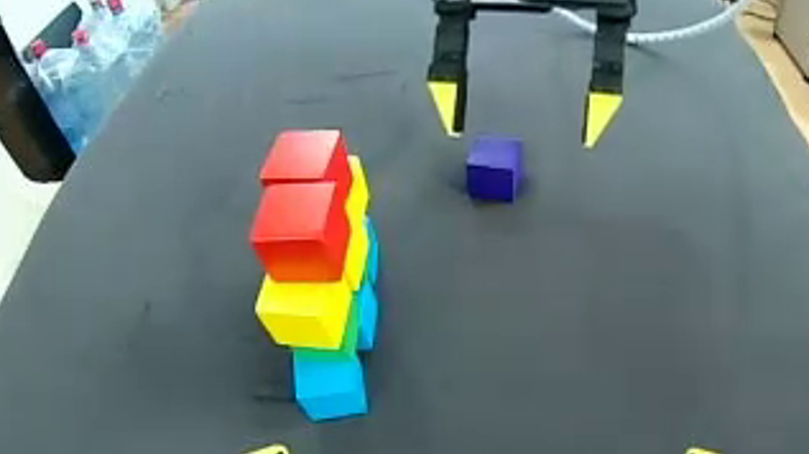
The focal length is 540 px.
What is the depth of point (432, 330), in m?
0.301
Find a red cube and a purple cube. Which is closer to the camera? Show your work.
Red cube: at (302, 225), depth ~ 19.5 cm
Purple cube: at (496, 172), depth ~ 33.8 cm
Comparison: 19.5 < 33.8
Closer: red cube
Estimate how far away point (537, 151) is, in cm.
38.6
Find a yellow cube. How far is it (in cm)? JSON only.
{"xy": [302, 314], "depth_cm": 20.6}
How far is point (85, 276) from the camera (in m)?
0.335
